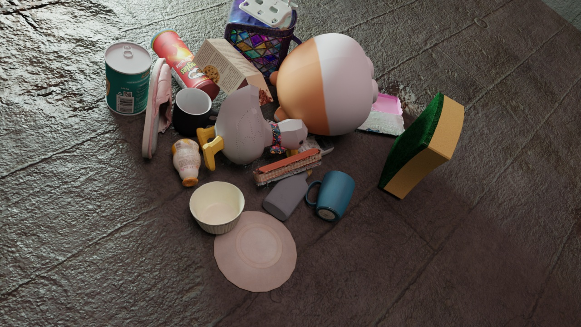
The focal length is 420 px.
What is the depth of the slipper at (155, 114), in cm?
98.7
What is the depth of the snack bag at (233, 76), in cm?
106.4
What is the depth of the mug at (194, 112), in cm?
101.7
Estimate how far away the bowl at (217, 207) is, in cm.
90.0
